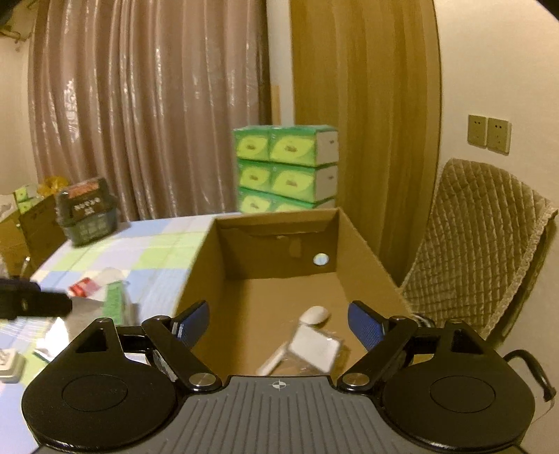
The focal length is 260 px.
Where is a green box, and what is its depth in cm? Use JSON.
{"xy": [303, 145], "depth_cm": 50.8}
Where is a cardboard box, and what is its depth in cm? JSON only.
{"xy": [255, 271], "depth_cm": 45.6}
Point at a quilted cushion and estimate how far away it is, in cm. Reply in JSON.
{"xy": [488, 221], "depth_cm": 47.6}
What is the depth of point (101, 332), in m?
0.069
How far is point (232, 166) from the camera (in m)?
1.463
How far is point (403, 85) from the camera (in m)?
0.606
